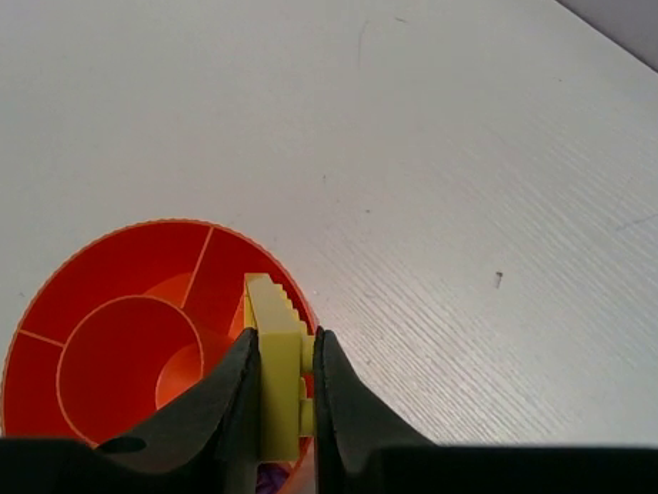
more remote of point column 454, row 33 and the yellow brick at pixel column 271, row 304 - Point column 454, row 33
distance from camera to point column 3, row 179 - 39.9cm
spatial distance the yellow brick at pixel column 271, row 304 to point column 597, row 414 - 23.0cm
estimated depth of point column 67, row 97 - 41.6cm
